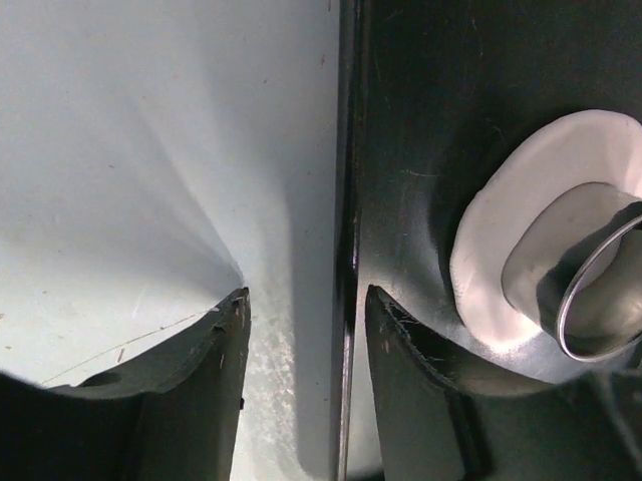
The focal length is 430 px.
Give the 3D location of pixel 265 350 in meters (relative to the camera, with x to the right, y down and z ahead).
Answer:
(-0.022, 0.043, 0.167)

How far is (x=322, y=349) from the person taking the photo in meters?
0.178

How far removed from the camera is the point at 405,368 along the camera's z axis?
0.085m

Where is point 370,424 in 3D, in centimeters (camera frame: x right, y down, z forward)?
(2.4, 9.0, 21.2)

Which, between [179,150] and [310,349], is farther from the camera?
[310,349]

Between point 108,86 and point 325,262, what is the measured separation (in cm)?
8.8

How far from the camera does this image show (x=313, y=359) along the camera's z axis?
179 mm

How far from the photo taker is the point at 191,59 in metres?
0.112

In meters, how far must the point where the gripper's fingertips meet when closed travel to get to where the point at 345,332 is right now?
0.033

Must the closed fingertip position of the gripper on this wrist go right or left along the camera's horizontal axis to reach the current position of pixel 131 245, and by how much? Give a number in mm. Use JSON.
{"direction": "left", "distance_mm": 52}

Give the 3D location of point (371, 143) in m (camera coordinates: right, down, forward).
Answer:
(0.016, -0.031, 0.141)

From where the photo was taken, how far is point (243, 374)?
13.4 centimetres

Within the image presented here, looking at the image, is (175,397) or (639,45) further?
(639,45)

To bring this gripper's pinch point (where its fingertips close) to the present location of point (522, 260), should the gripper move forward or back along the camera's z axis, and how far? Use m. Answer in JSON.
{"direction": "forward", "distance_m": 0.022}

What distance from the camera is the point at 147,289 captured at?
0.138 meters

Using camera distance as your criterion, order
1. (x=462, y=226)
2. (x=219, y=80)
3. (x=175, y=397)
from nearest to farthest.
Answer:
(x=175, y=397) → (x=219, y=80) → (x=462, y=226)

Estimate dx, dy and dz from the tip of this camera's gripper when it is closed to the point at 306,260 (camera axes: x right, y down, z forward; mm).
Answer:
(0, -12, 5)

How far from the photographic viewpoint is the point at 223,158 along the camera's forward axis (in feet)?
0.416

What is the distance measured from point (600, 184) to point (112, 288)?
0.184 m

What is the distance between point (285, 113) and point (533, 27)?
88 millimetres

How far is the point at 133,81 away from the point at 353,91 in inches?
2.44

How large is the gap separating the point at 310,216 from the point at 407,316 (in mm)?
50

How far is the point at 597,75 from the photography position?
16.0 cm

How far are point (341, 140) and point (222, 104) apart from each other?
0.127 feet

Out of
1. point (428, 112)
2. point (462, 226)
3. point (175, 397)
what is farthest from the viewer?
point (462, 226)

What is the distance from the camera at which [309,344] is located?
0.570 feet

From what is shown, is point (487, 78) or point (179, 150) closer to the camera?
point (179, 150)
